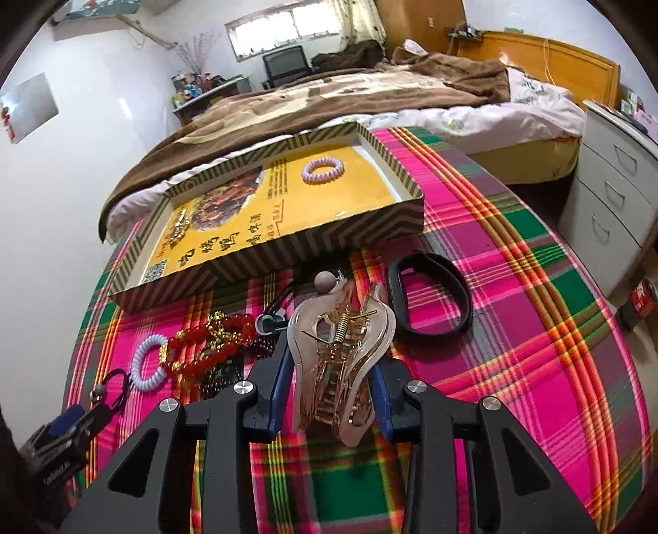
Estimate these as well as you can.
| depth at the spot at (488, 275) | 16 centimetres |
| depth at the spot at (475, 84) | 69 centimetres |
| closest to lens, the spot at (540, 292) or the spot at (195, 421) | the spot at (195, 421) |
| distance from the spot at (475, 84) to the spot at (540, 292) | 108 centimetres |
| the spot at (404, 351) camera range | 14 centimetres |
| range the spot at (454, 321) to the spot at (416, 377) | 4 centimetres |
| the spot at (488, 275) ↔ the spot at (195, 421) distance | 19 centimetres |
